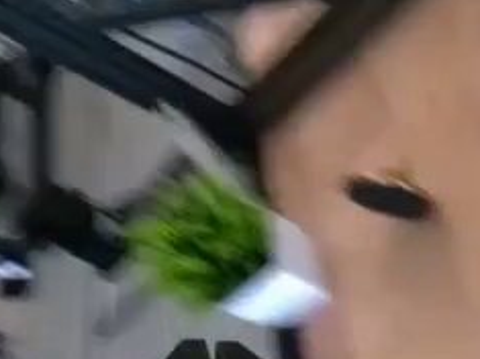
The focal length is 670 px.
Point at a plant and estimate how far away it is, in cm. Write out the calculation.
Pixel: (201, 237)
Edges: (154, 287), (242, 199)
Size in the image = √((242 - 154)² + (287 - 199)²) = 124 px
Real size ≈ 9.4 cm
Depth = focal length · real size / size in the image = 670 · 9.4 / 124 = 50.8 cm
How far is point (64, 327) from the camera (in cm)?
306.0
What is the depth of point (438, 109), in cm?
50.1
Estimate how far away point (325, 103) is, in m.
0.619
